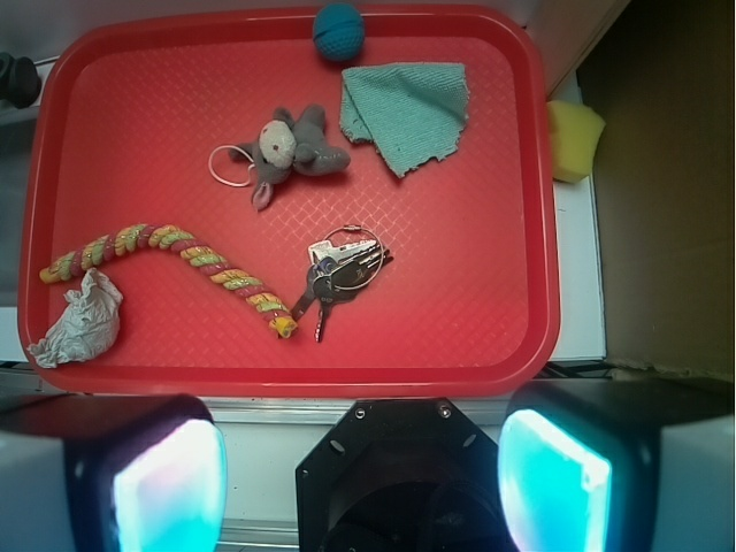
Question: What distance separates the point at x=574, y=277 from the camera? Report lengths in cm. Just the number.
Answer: 29

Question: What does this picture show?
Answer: A red tray seen from above holds several small items, including a plush toy, keys, a cloth, a ball and a rope, with parts of a gripper at the bottom of the view.

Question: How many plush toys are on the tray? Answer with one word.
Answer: One

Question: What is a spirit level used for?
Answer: It is used to check whether a surface is perfectly horizontal or vertical.

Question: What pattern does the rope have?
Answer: It has twisted stripes in several colors.

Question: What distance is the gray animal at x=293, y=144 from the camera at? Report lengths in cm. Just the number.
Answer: 26

